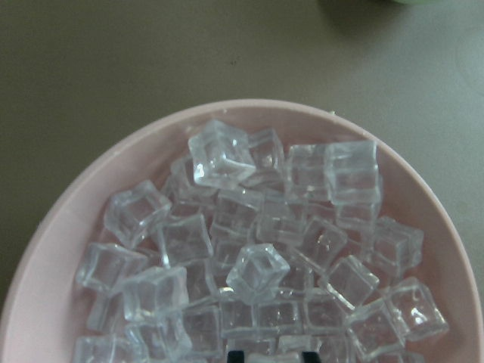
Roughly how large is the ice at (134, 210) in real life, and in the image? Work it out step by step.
True size ≈ 3.1 cm
Endpoints: (113, 233), (155, 188)
Size in pixels = √((155 − 113)² + (233 − 188)²) = 62 px
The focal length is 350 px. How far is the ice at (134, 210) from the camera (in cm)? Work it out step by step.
Depth = focal length × true size ÷ size in pixels = 350 × 3.1 ÷ 62 = 17.5 cm
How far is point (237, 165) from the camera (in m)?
0.178
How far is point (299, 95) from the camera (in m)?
0.273
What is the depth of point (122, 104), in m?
0.242
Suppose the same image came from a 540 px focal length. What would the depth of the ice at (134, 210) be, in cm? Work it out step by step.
Depth = focal length × true size ÷ size in pixels = 540 × 3.1 ÷ 62 = 27.0 cm
